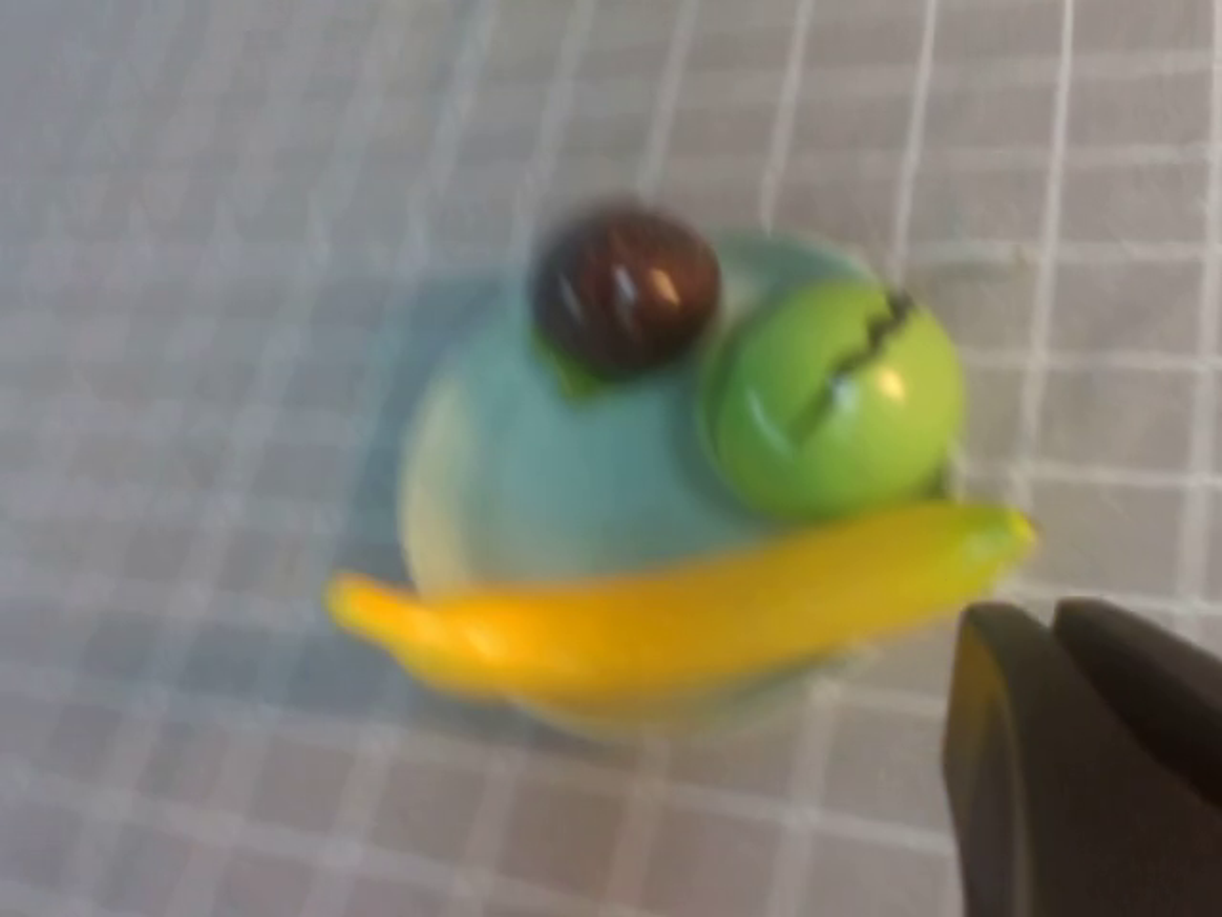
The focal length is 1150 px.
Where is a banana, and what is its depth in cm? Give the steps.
Location: (701, 621)
Edges: (386, 648), (1000, 574)
Size in the image = √((1000 − 386)² + (648 − 574)²) = 618 px
Physical size ≈ 17.4 cm
Distance = focal length × physical size ÷ size in the image = 1150 × 17.4 ÷ 618 = 32.4 cm
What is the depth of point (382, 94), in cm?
52.2
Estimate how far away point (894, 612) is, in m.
0.314
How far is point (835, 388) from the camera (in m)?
0.317
